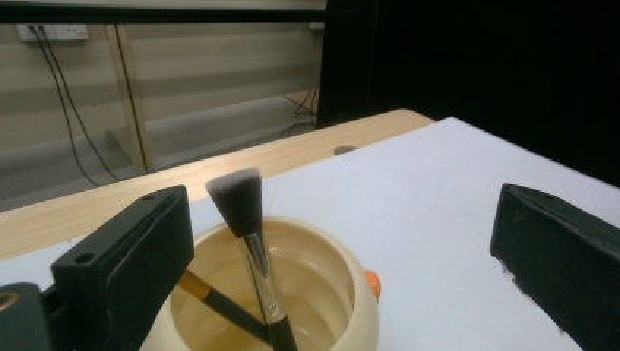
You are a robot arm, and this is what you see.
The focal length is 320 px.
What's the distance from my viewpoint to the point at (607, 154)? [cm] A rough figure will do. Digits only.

81

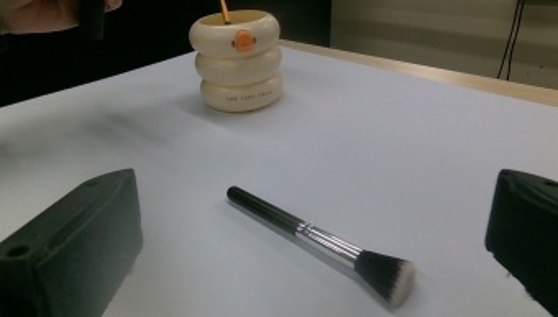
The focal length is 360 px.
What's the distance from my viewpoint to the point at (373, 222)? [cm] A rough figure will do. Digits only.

25

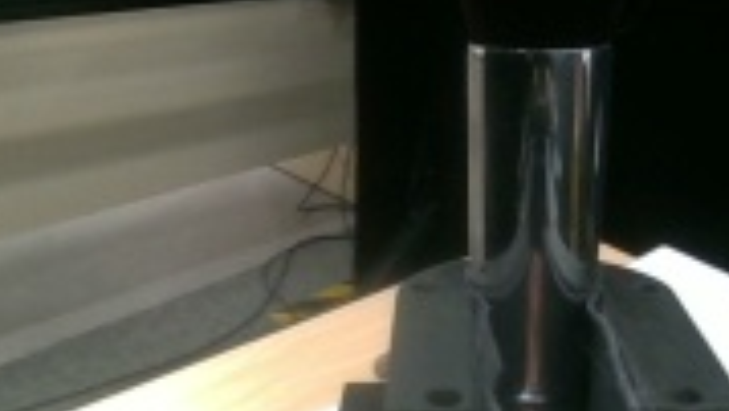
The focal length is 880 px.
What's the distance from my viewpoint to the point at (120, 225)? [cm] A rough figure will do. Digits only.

191

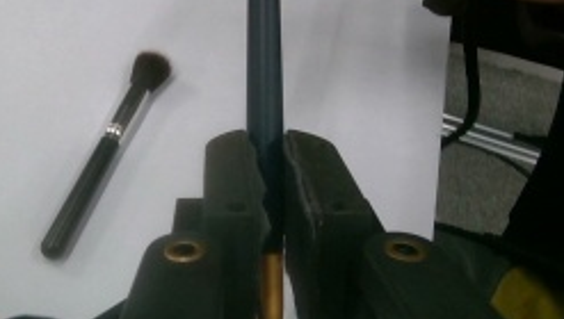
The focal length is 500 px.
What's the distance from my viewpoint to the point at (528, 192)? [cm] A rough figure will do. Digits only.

49

